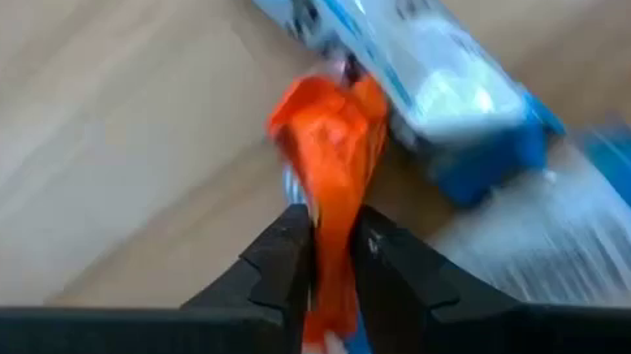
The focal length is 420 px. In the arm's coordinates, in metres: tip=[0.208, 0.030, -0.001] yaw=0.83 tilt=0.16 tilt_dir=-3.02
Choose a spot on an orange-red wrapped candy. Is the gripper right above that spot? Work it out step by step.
Orange-red wrapped candy: at (329, 156)
Going straight down, the gripper lands at: (334, 226)
Gap right in the image ≈ -0.002 m
Gap up in the image ≈ 0.021 m
Image right, in the arm's axes = (cos(yaw), sin(yaw)) = (cos(0.83), sin(0.83)) = (0.675, 0.738)
Image up, in the arm's axes = (-sin(yaw), cos(yaw)) = (-0.738, 0.675)
Move = gap right * image right + gap up * image up = -0.002 * (0.675, 0.738) + 0.021 * (-0.738, 0.675) = (-0.017, 0.013) m
Goal = tip + move = (0.208, 0.030) + (-0.017, 0.013) = (0.191, 0.043) m
Length of the move = sqrt((-0.017)^2 + 0.013^2) = 0.021 m
Lined up (within 0.02 m)? 0.021 >= 0.02, so no
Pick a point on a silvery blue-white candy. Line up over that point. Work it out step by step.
Silvery blue-white candy: at (397, 46)
Going straight down, the gripper lands at: (334, 226)
Gap right in the image ≈ 0.013 m
Gap up in the image ≈ 0.045 m
Image right, in the arm's axes = (cos(yaw), sin(yaw)) = (cos(0.83), sin(0.83)) = (0.675, 0.738)
Image up, in the arm's axes = (-sin(yaw), cos(yaw)) = (-0.738, 0.675)
Move = gap right * image right + gap up * image up = 0.013 * (0.675, 0.738) + 0.045 * (-0.738, 0.675) = (-0.024, 0.040) m
Goal = tip + move = (0.208, 0.030) + (-0.024, 0.040) = (0.184, 0.070) m
Length of the move = sqrt((-0.024)^2 + 0.040^2) = 0.047 m
Lined up before moving (within 0.02 m)? 0.047 >= 0.02, so no
